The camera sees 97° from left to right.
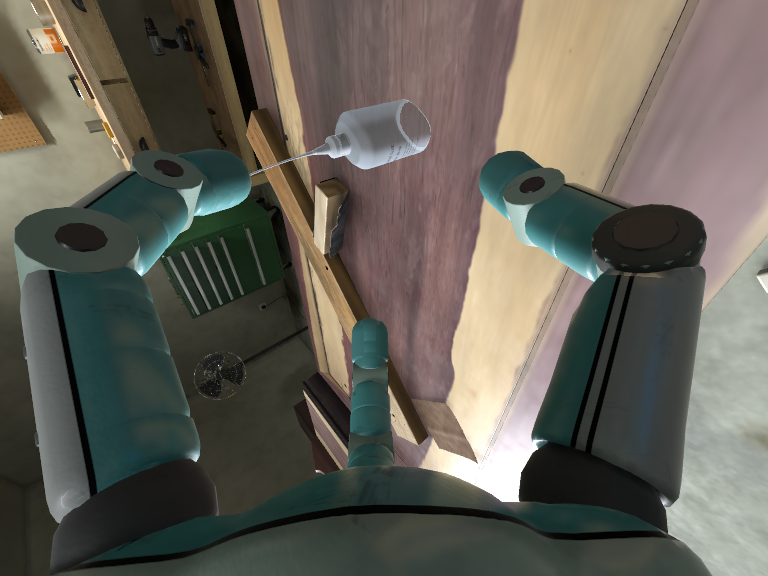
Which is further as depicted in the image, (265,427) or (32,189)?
(265,427)

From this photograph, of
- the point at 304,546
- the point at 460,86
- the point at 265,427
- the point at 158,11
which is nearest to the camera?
the point at 304,546

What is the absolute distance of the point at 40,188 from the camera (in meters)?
2.14

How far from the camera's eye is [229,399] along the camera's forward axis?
373.6 cm

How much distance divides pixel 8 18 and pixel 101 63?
643mm

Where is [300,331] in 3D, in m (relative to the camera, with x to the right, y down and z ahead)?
(-0.843, 0.439, 3.405)

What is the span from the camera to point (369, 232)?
0.46 meters

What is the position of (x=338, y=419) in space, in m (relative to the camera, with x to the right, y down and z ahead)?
(-0.127, 0.366, 0.938)

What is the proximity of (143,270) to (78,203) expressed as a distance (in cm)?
1.7

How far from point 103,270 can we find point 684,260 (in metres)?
0.10

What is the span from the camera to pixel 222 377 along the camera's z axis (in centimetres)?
296.1

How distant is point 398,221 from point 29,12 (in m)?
2.71

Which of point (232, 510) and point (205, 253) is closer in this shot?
point (205, 253)

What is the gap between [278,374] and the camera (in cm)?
397.8

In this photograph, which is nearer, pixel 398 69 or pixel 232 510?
pixel 398 69

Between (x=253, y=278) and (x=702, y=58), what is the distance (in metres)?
3.09

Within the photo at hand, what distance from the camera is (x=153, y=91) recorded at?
2256 millimetres

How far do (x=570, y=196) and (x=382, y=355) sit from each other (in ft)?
0.34

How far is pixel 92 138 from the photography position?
2.18 m

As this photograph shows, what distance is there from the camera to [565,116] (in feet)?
0.70

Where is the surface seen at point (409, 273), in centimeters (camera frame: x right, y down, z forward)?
(3.2, -1.8, 42.3)

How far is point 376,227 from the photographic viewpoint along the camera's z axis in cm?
43.7

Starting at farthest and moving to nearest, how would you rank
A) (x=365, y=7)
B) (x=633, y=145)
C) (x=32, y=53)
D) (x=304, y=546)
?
(x=32, y=53) > (x=365, y=7) > (x=633, y=145) > (x=304, y=546)
